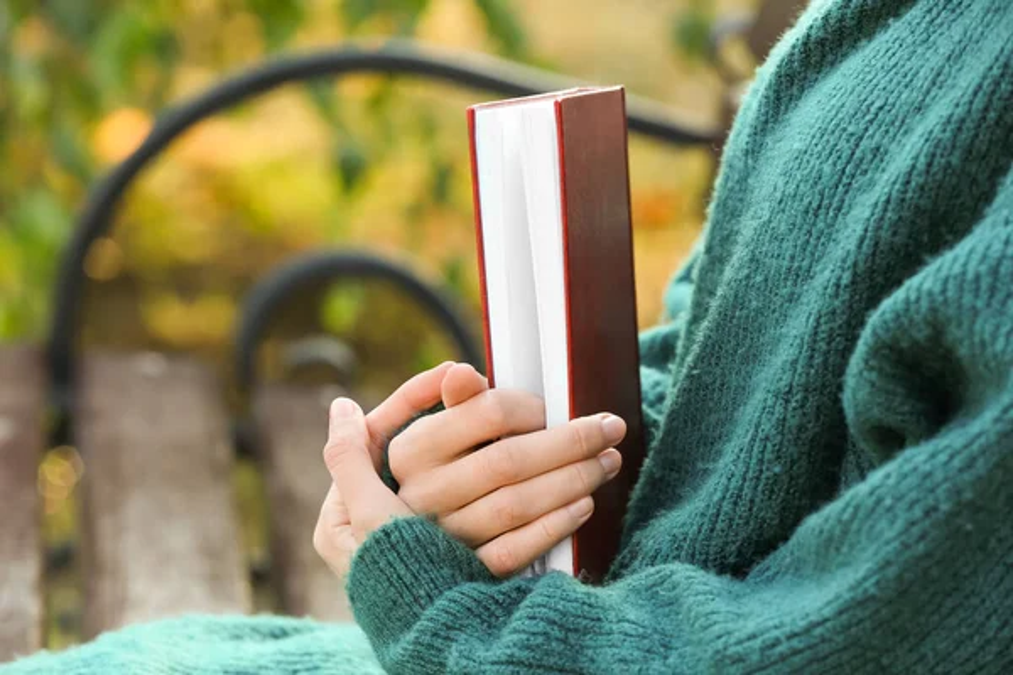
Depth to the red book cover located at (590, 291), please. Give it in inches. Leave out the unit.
34.6
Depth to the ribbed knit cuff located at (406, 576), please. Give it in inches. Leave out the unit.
34.2
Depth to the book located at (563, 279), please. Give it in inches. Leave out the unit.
34.0
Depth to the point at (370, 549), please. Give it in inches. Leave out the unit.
34.7
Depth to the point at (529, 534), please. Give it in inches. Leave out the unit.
35.0
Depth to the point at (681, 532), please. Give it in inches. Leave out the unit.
35.0
